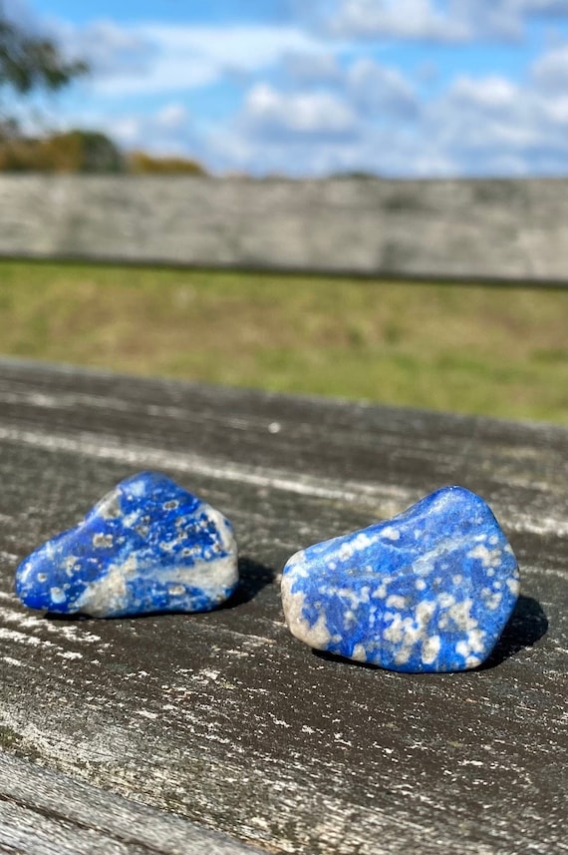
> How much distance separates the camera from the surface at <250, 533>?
about 24.0 cm
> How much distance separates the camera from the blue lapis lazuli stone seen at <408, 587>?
about 18.7 cm
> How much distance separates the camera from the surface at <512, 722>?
about 17.3 cm
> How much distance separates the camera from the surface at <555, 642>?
about 19.5 cm
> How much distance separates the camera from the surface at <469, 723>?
about 17.2 cm
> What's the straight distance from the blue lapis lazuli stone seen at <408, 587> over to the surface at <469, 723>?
about 2.1 cm
